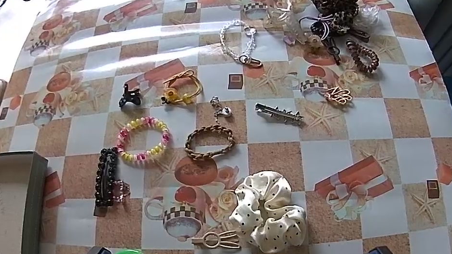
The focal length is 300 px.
For the cream dotted scrunchie at (266,218), the width is 6.8 cm.
